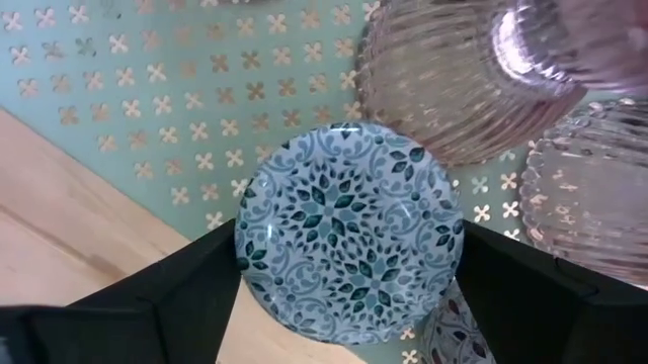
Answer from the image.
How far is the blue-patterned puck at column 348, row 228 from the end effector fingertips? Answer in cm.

2.1 cm.

